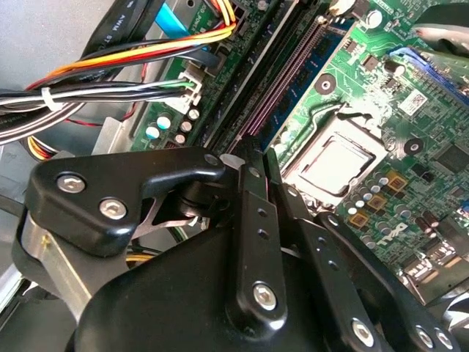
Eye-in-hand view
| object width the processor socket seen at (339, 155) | 54mm. |
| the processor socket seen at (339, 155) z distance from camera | 184mm. |
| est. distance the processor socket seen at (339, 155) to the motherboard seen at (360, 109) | 30mm. |
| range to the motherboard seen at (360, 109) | 172mm. |
